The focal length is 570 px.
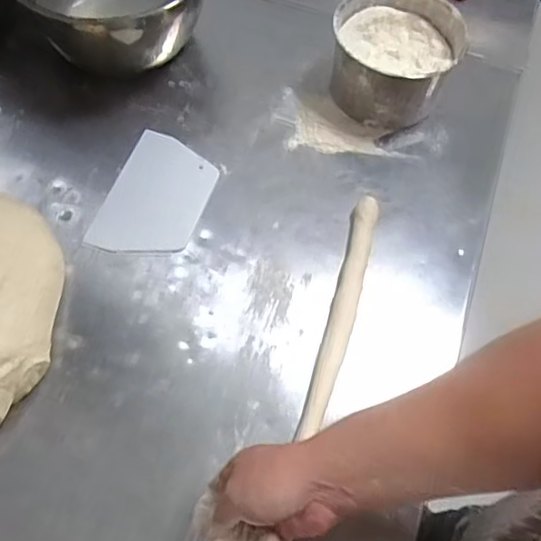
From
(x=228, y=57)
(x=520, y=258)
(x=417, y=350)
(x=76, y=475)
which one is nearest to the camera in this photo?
(x=76, y=475)

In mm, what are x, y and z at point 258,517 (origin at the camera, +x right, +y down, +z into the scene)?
(-9, 187, 453)

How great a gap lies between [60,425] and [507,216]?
1685 mm

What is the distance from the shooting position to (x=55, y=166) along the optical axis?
2.543ft

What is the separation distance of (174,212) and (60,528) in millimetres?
374

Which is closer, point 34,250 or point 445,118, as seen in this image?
point 34,250

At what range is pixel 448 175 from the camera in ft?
2.647

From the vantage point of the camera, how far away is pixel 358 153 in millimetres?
806

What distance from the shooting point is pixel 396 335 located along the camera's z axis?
74.6 centimetres

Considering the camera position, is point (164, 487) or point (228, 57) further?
point (228, 57)

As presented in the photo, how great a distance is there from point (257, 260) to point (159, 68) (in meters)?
0.355

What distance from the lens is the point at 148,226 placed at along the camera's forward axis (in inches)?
28.51

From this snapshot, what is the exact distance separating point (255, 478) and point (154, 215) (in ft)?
1.259

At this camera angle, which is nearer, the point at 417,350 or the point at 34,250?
the point at 34,250

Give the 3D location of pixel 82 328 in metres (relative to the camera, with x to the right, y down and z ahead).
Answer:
(-0.217, 0.066, 0.662)

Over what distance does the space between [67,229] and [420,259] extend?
0.452m

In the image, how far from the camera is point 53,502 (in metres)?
0.586

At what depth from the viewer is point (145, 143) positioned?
77.7 centimetres

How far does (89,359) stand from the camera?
25.57 inches

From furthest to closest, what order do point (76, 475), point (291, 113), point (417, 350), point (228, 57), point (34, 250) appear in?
1. point (228, 57)
2. point (291, 113)
3. point (417, 350)
4. point (34, 250)
5. point (76, 475)

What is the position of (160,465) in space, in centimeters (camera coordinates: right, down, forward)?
(-11.4, 20.1, 60.9)

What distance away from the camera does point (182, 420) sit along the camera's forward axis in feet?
2.066

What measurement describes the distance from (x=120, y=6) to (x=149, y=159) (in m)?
0.320
